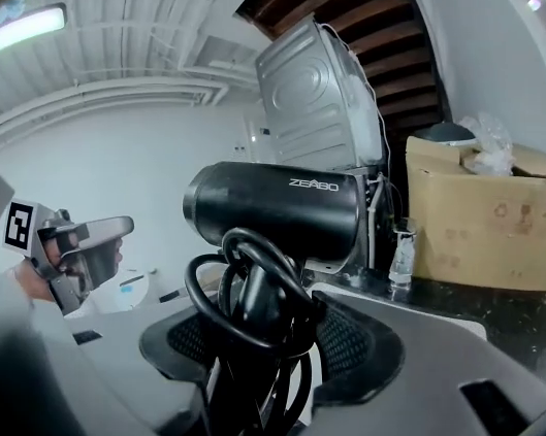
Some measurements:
Prompt: Find the distance between the spot at pixel 374,258 and the camera. Report lengths in feet.
Response: about 2.0 feet

Prompt: What distance separates the spot at pixel 413,160 from the black hair dryer at 278,207, in feet?
Response: about 2.1 feet

Prompt: Distance from camera to the black hair dryer at 278,207: does it exceed 0.7 feet?
Response: no

Prompt: Camera-to-spot at pixel 230,116 range, in feet?
Response: about 6.5 feet

Prompt: Is the distance from the camera to the spot at pixel 385,116 smaller than the distance from the camera to the spot at pixel 413,160?
Response: no

Prompt: What distance separates the spot at pixel 230,116 from the spot at pixel 374,258, in feet?
Response: about 7.9 feet

Prompt: How far is the spot at pixel 199,156 away from the spot at pixel 385,116, in feet?
Response: about 7.5 feet

